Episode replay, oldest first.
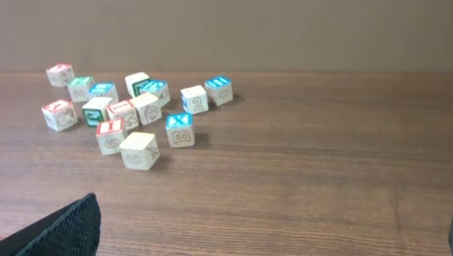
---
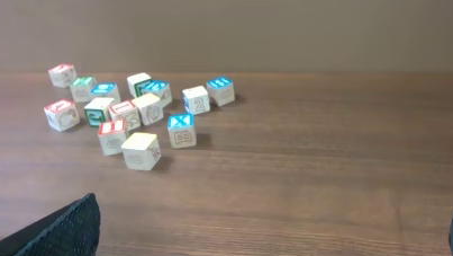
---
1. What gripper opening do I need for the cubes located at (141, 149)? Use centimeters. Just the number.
3.8
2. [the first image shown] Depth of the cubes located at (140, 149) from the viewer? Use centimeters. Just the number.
39.6
